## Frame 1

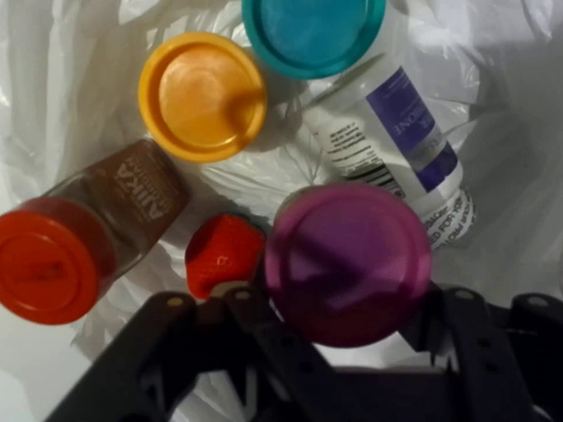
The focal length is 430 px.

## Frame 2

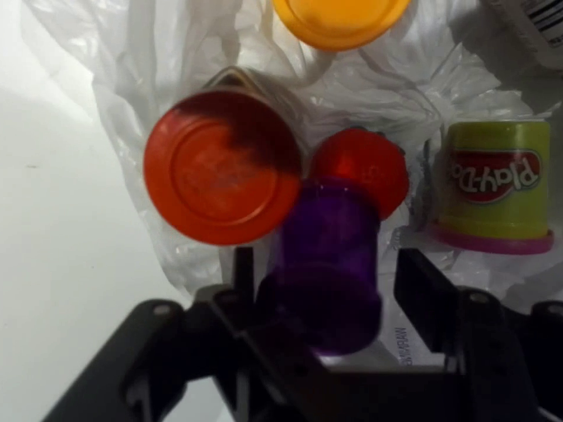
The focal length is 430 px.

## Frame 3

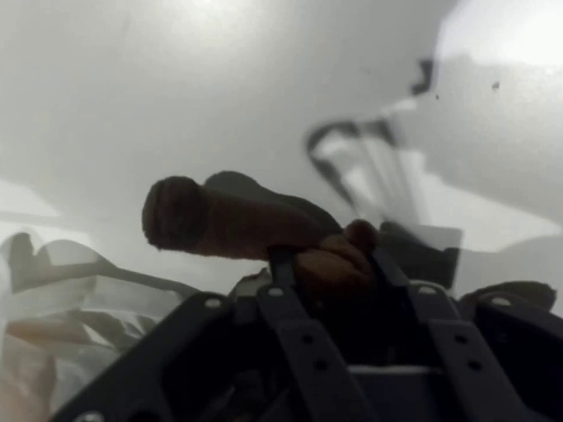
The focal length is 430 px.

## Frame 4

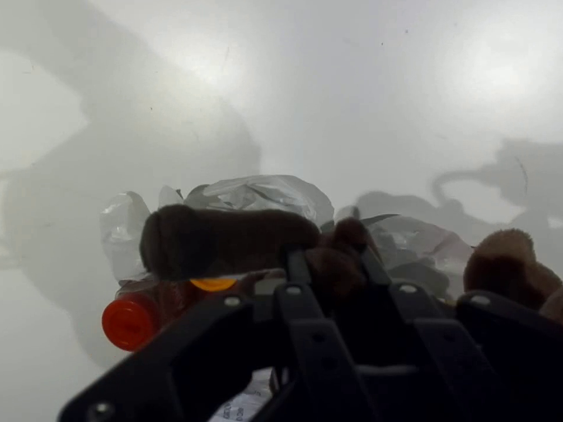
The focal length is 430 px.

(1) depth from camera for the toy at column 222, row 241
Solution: Approx. 16.5 centimeters
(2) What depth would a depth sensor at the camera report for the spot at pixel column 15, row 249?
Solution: Approx. 44.5 centimeters
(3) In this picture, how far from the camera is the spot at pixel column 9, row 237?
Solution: Approx. 44.3 centimeters
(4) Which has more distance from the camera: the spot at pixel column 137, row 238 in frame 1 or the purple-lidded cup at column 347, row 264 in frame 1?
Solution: The spot at pixel column 137, row 238 in frame 1
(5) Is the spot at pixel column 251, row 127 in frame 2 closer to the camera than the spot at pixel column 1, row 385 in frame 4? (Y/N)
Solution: Y
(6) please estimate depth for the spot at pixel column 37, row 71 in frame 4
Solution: Approx. 39.7 centimeters
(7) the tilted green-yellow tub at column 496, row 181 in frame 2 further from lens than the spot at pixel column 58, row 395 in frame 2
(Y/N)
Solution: N
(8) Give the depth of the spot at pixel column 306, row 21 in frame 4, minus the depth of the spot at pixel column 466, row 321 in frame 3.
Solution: 25.1 centimeters
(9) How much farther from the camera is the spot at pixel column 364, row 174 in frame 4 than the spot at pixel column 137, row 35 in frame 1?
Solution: 18.0 centimeters
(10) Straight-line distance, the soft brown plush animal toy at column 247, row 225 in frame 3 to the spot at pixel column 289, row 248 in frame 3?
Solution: Approx. 1.9 centimeters
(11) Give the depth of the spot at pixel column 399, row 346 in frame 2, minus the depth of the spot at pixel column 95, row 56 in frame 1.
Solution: 7.0 centimeters
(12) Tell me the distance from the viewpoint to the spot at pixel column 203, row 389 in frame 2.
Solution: Approx. 27.5 centimeters
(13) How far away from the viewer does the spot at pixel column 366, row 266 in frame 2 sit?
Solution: Approx. 16.1 centimeters
